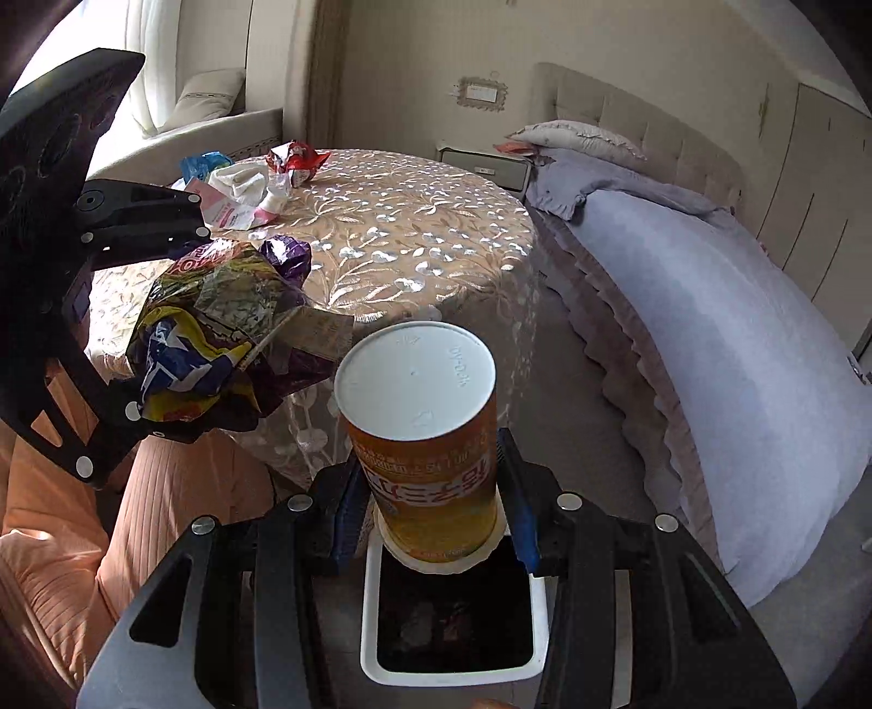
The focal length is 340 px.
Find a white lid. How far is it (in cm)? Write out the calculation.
Pixel: (416, 380)
Endpoints: (334, 381), (495, 381)
Span in the image = 495 - 334 = 161 px
Real span ~ 3.6 cm
Depth = focal length * real span / span in the image = 340 * 3.6 / 161 = 7.6 cm
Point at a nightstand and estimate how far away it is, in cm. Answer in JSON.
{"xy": [507, 170], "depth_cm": 149.9}
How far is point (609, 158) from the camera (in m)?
1.283
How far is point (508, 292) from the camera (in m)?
0.312
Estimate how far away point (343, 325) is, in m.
0.112
